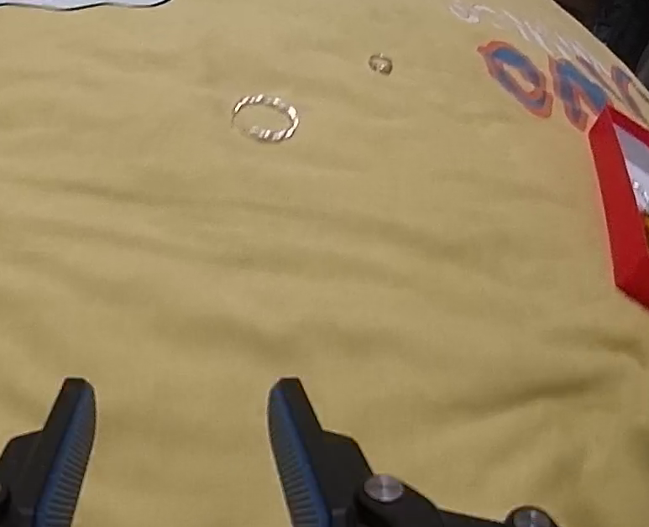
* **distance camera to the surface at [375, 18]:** 0.428 m.
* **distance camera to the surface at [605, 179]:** 0.384 m.
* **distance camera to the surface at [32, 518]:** 0.063 m.
